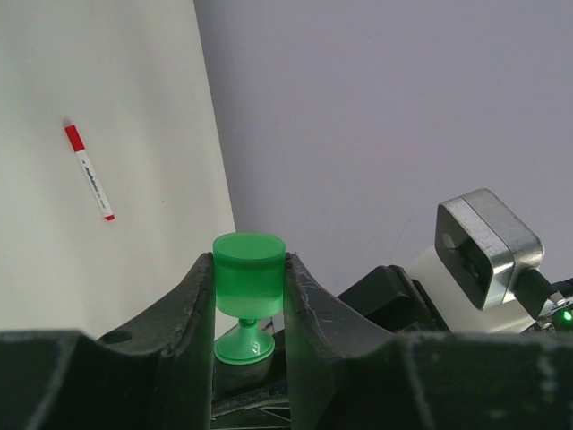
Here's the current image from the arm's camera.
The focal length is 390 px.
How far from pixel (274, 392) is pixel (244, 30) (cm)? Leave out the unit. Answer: 66.8
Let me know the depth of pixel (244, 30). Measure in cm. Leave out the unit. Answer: 69.5
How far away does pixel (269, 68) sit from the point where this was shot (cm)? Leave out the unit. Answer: 69.1
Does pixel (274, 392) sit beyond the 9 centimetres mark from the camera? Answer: Yes
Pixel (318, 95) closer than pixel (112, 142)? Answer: No
